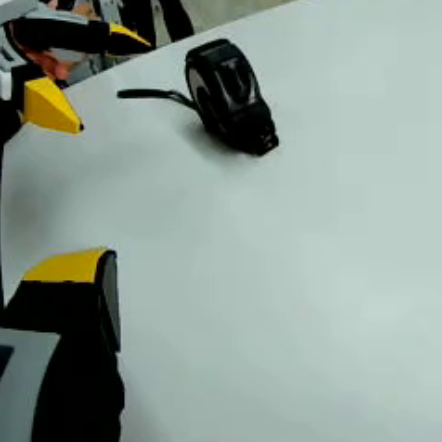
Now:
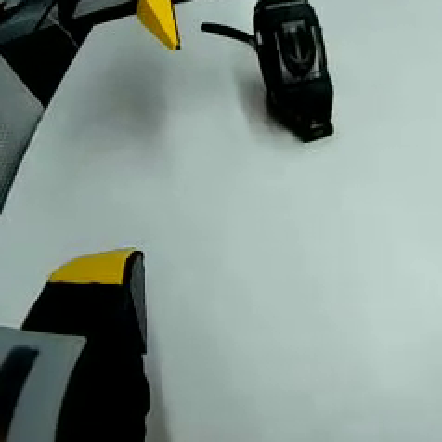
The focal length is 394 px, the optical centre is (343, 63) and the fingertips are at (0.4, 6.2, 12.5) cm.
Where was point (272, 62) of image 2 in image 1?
[216, 96]
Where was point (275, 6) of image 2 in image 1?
[208, 51]
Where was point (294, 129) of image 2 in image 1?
[244, 149]
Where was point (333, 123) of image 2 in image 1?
[277, 135]
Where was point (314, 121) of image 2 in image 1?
[263, 136]
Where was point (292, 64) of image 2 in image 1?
[236, 93]
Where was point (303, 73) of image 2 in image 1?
[244, 100]
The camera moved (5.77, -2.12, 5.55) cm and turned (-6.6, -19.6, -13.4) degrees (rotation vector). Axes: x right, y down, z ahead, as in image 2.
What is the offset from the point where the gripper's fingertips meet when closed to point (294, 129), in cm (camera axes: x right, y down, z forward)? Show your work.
Match in image 1: (244, 149)
Lens distortion: small
Without the rotation = (244, 149) rotated by (6.6, 19.6, 13.4) degrees = (369, 92)
Parallax in x = 369 - 294 = 75 px
Pixels from centre = 369 - 343 = 26 px
Depth = (focal length * move right - pixels from centre * move ahead) / parallax = (394 * 5.77 - 26 * 5.55) / 75 = (2273.38 - 144.3) / 75 = 2129.08 / 75 = 28.4 cm
Right of the camera = (x - centre x) * depth / focal length = (294 - 343) * 28.4 / 394 = -3.5 cm
Down from the camera = (y - centre y) * depth / focal length = (129 - 63) * 28.4 / 394 = 4.8 cm
From the fingertips = (right, down, depth) - fingertips = (-3.5, 4.8, 28.4) - (0.4, 6.2, 12.5) = (-3.9, -1.4, 15.9) cm
Between the fingers? no
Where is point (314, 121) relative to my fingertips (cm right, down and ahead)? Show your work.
Match in image 1: (263, 136)
Lens distortion: small
Without the rotation = (263, 136) rotated by (6.6, 19.6, 13.4) degrees = (389, 85)
Parallax in x = 389 - 314 = 75 px
Pixels from centre = 389 - 343 = 46 px
Depth = (focal length * move right - pixels from centre * move ahead) / parallax = (394 * 5.77 - 46 * 5.55) / 75 = (2273.38 - 255.3) / 75 = 2018.08 / 75 = 26.9 cm
Right of the camera = (x - centre x) * depth / focal length = (314 - 343) * 26.9 / 394 = -2.0 cm
Down from the camera = (y - centre y) * depth / focal length = (121 - 63) * 26.9 / 394 = 4.0 cm
From the fingertips = (right, down, depth) - fingertips = (-2.0, 4.0, 26.9) - (0.4, 6.2, 12.5) = (-2.4, -2.2, 14.4) cm
Between the fingers? no
